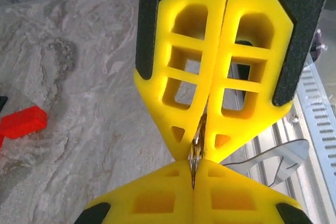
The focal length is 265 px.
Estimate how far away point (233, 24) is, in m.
0.076
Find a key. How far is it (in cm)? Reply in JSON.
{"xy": [196, 143], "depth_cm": 9.1}
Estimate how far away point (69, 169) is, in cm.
38.6
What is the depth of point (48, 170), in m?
0.390
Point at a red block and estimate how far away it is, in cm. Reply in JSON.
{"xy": [3, 131], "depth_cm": 40.7}
